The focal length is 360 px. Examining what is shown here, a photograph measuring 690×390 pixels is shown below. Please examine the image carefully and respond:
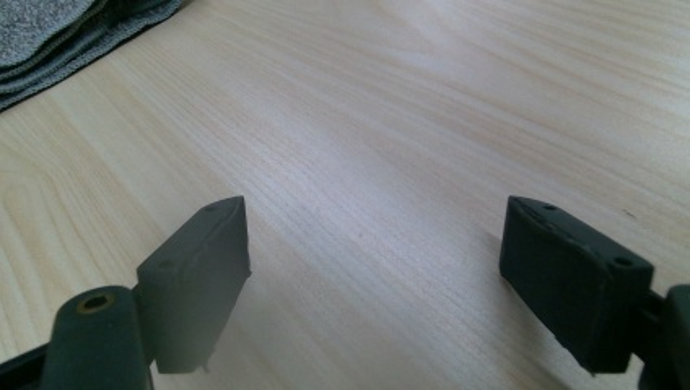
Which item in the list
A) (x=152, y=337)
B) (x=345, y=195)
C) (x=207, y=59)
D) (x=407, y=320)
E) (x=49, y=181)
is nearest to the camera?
(x=152, y=337)

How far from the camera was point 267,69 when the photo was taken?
0.165m

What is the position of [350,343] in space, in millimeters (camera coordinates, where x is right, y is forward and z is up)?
(2, 100, -42)

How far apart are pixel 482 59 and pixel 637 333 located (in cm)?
12.0

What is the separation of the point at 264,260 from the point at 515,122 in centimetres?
10.3

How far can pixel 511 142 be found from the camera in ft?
0.415

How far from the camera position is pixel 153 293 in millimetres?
61

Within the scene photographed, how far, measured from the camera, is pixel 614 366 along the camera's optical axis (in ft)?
0.209

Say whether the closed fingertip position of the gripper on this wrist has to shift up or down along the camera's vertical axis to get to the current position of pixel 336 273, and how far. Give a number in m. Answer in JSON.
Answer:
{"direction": "down", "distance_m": 0.018}

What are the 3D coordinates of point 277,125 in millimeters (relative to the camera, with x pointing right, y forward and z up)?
(-28, 146, 28)

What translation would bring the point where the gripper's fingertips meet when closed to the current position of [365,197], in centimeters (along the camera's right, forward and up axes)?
(-0.2, 1.1, 0.6)

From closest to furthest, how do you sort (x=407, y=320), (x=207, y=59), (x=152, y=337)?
(x=152, y=337)
(x=407, y=320)
(x=207, y=59)

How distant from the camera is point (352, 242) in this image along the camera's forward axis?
0.378 ft

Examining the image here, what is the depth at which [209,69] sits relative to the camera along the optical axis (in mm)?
171

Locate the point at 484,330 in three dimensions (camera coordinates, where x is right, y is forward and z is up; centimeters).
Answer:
(3.8, 9.7, -3.8)

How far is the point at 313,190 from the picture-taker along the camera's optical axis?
0.418ft

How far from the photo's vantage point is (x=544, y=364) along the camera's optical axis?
0.299 ft

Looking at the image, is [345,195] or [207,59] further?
[207,59]

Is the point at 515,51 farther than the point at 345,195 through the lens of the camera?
Yes

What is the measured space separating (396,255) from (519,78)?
9.0 cm

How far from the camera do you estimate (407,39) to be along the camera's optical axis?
0.162 m

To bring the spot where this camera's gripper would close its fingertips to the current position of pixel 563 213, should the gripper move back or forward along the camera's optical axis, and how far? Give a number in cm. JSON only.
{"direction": "back", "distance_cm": 3.5}

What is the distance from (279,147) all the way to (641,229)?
0.123 metres

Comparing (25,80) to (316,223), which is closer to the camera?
(316,223)

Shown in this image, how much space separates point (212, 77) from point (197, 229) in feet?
0.380

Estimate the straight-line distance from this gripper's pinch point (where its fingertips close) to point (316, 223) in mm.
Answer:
20

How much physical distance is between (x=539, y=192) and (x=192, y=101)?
5.76 inches
